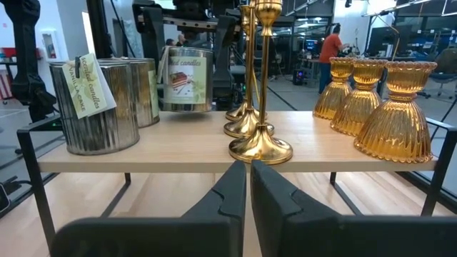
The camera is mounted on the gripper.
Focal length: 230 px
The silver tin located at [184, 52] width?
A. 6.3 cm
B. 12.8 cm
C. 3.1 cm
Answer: A. 6.3 cm
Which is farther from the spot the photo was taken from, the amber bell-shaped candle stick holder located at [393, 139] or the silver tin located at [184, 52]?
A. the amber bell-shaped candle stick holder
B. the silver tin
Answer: B. the silver tin
